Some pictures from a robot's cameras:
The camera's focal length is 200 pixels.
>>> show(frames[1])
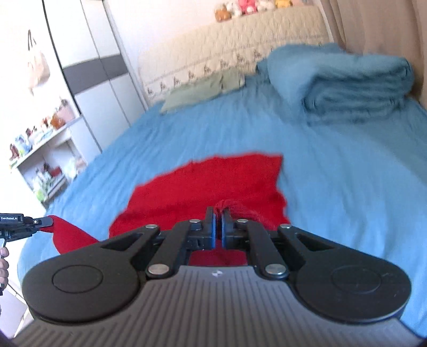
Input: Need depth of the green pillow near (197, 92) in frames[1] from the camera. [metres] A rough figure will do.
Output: 1.4 m
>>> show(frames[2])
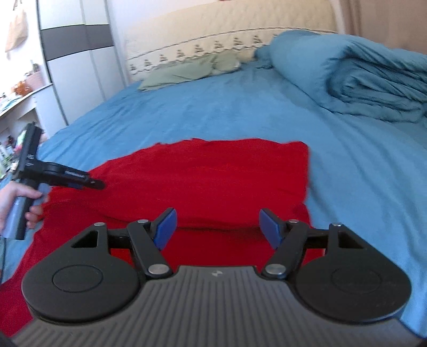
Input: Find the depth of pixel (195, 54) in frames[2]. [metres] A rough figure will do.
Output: 1.4 m
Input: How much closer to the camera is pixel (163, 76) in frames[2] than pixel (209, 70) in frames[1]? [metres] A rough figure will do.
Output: 0.5 m
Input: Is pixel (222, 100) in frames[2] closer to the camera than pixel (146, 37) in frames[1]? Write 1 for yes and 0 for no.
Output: 1
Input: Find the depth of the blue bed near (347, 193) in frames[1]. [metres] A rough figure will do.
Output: 0.3 m
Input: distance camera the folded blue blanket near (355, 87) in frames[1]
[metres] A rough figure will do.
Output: 0.5 m
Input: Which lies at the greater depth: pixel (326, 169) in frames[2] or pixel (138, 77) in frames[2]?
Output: pixel (138, 77) in frames[2]
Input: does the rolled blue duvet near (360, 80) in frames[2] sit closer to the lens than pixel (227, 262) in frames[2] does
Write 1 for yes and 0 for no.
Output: 0
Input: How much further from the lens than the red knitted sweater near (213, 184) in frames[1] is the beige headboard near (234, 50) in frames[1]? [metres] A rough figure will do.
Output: 1.0 m
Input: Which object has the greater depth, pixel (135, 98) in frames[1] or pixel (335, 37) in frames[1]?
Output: pixel (135, 98) in frames[1]
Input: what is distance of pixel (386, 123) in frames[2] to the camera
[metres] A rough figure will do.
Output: 0.3 m
